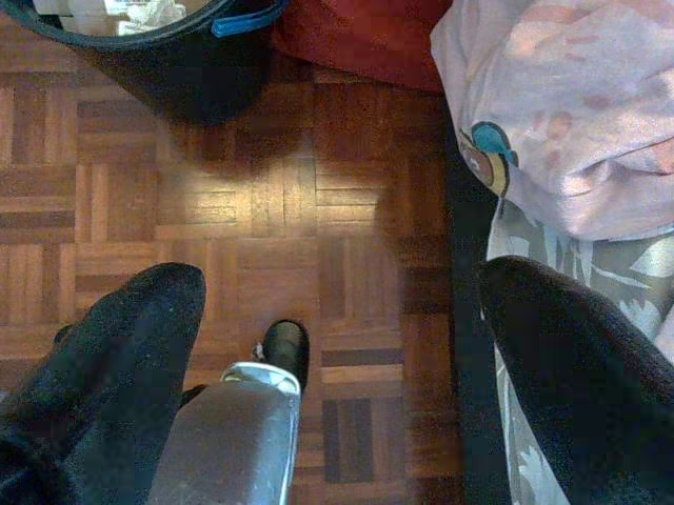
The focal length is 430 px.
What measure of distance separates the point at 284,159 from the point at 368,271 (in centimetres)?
21.4

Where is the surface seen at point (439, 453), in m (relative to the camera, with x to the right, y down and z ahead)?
(0.154, 0.300, 0.609)

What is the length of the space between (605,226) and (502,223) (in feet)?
0.483

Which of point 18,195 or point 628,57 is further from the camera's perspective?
point 18,195

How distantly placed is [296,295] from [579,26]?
19.29 inches

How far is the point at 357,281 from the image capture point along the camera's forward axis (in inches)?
24.84

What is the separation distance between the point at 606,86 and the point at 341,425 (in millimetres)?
541

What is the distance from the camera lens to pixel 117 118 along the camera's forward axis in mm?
655

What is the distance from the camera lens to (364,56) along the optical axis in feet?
1.929

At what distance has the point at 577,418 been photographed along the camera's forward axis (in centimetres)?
6.9

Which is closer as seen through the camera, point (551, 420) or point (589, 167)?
point (551, 420)

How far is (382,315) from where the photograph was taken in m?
0.622

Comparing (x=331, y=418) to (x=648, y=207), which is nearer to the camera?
(x=648, y=207)

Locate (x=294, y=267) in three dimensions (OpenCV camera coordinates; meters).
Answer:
(-0.059, 0.030, 0.634)

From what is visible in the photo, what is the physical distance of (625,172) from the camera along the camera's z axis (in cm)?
23.0

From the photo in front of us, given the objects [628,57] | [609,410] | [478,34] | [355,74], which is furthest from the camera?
[355,74]

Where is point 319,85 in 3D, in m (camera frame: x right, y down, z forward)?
(-0.022, -0.253, 0.658)

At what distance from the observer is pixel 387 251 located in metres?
0.635

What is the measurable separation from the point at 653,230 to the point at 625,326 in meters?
0.206

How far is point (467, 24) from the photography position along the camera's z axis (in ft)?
1.128

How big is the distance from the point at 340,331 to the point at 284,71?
41.2 cm

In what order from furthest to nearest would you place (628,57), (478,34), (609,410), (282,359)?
(282,359) > (478,34) > (628,57) > (609,410)

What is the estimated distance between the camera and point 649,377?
0.195ft
